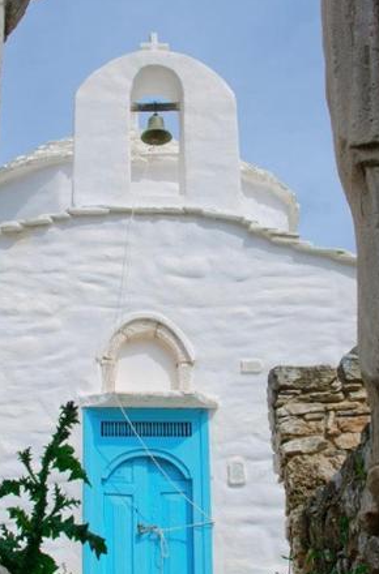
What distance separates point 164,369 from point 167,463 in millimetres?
1011

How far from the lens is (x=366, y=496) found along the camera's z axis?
2.97 meters

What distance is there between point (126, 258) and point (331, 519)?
20.8 ft

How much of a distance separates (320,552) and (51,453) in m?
2.40

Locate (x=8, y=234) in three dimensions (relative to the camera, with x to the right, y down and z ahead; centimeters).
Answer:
(-184, -54, 1085)

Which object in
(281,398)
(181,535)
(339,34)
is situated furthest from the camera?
(181,535)

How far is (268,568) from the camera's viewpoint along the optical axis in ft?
31.8

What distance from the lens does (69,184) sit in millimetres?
13810

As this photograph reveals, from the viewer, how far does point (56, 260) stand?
1087 cm

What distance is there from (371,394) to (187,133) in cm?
910

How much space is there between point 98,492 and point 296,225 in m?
6.57

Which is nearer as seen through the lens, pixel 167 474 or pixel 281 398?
pixel 281 398

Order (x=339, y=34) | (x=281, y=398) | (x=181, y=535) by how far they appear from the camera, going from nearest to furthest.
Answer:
(x=339, y=34) < (x=281, y=398) < (x=181, y=535)

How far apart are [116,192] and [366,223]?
853 centimetres

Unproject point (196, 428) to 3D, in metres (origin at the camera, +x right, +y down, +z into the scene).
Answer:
(0.07, 1.36, 10.20)

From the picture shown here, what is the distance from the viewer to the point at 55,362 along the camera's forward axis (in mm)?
10353

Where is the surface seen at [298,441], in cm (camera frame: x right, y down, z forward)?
(68, 97, 666)

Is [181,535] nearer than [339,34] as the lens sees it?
No

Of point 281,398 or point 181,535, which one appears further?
point 181,535

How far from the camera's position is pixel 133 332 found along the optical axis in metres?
10.6

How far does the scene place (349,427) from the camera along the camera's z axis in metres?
6.74

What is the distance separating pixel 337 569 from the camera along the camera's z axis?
178 inches

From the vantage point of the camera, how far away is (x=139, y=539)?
9743 mm
